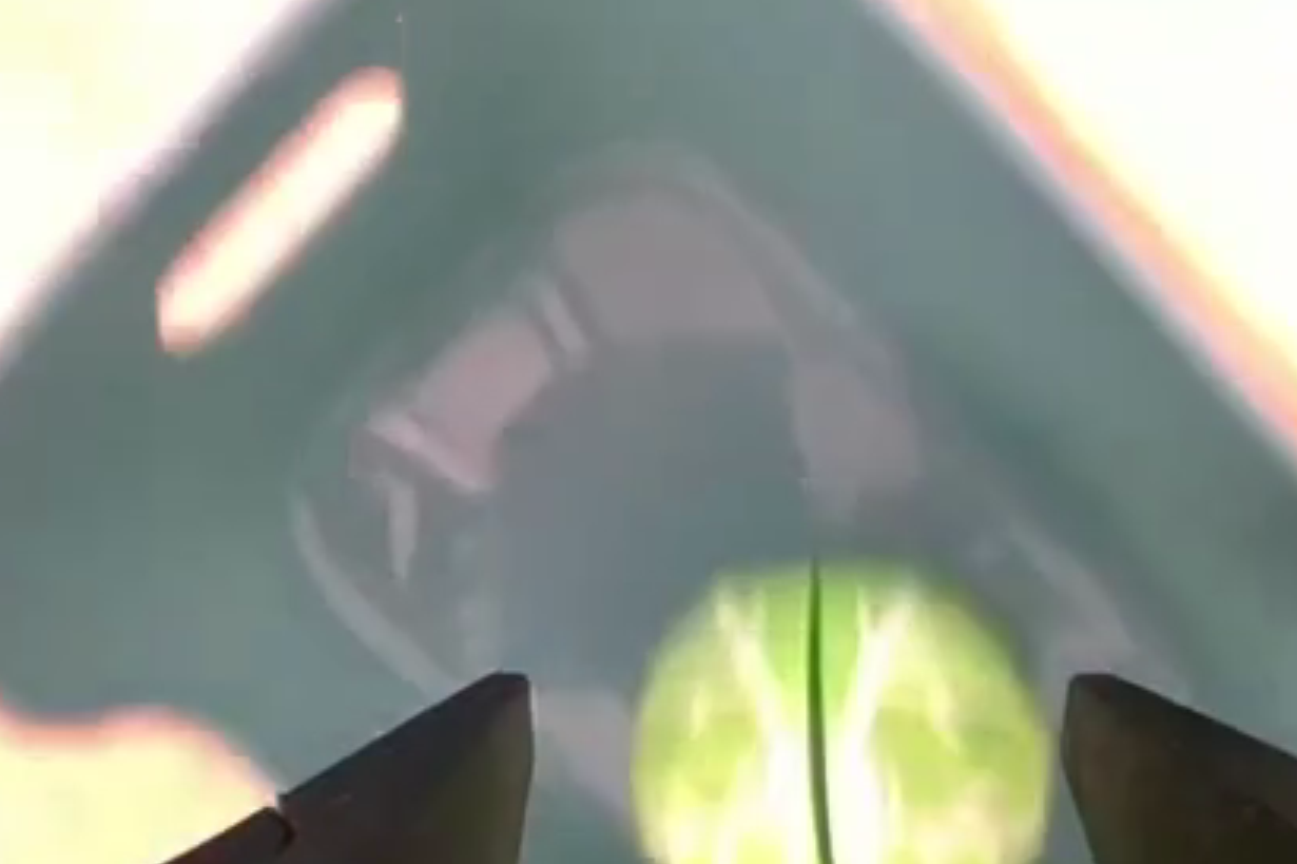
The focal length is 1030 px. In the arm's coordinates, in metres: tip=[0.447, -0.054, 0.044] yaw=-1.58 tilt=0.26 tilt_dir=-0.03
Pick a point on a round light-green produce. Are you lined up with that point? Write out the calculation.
Round light-green produce: pixel (836, 761)
Spot straight below the gripper: (805, 722)
Error right in the picture ≈ 0.003 m
Error up in the picture ≈ -0.004 m
Picture right, in the arm's axes = (cos(yaw), sin(yaw)) = (cos(-1.58), sin(-1.58)) = (-0.009, -1.000)
Picture up, in the arm's axes = (-sin(yaw), cos(yaw)) = (1.000, -0.009)
Move = error right × picture right + error up × picture up = 0.003 × (-0.009, -1.000) + (-0.004) × (1.000, -0.009) = (-0.004, -0.003) m
New position = tip + move = (0.447, -0.054) + (-0.004, -0.003) = (0.443, -0.057) m
Distance to move = √((-0.004)² + (-0.003)²) = 0.005 m
Lined up (within 0.02 m)? 0.005 < 0.02, so yes
